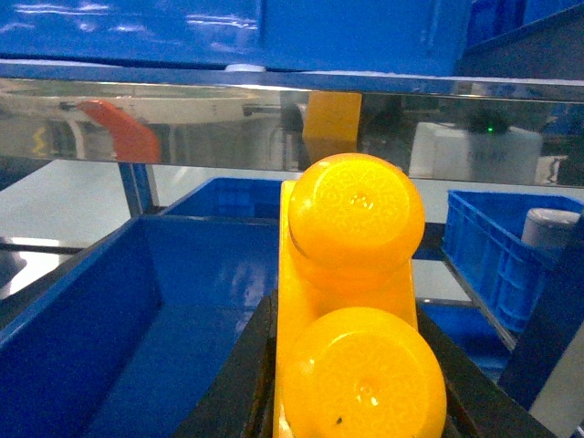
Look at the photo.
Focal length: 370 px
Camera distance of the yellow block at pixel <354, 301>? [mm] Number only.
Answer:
73
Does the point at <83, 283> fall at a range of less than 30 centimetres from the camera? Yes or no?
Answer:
no
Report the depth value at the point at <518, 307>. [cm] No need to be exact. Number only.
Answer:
62
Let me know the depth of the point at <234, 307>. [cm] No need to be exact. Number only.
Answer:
65
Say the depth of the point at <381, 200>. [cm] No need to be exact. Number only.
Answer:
6
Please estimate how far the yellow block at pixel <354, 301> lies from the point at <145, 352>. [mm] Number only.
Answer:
562
